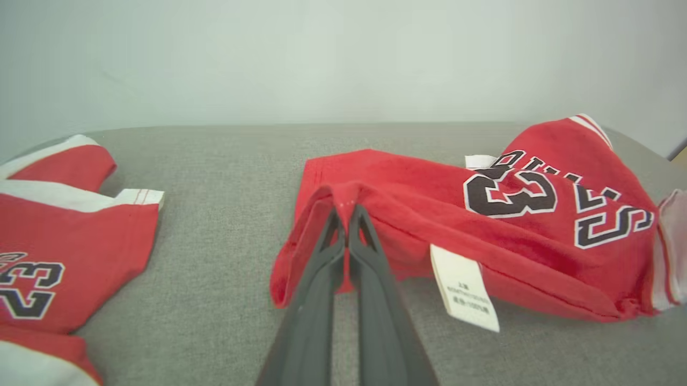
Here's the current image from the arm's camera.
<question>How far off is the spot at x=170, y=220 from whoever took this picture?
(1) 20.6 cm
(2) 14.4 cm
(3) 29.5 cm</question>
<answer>(1)</answer>
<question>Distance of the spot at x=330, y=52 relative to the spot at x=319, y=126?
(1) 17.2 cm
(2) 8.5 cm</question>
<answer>(1)</answer>
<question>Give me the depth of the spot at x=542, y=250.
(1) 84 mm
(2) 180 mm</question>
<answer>(2)</answer>
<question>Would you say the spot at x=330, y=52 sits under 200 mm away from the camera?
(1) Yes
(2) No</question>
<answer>(2)</answer>
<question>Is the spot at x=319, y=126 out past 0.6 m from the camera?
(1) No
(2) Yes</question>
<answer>(1)</answer>
